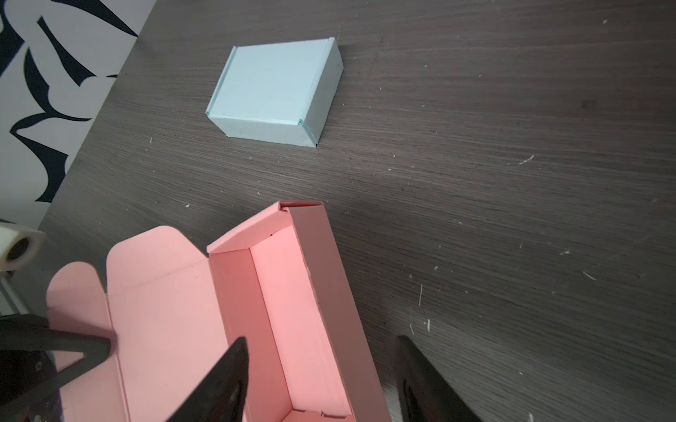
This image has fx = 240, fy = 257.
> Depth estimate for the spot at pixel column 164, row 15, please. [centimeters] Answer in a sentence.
The spot at pixel column 164, row 15 has a depth from the camera of 54 centimeters.
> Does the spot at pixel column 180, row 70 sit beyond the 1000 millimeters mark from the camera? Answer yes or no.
No.
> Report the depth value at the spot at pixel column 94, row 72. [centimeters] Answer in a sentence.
Relative to the camera, the spot at pixel column 94, row 72 sits at a depth of 56 centimeters.
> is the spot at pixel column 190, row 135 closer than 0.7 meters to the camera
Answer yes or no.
Yes.
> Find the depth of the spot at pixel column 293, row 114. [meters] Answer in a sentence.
The spot at pixel column 293, row 114 has a depth from the camera of 0.25 meters.
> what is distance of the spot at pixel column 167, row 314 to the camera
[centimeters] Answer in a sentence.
The spot at pixel column 167, row 314 lies at roughly 20 centimeters from the camera.
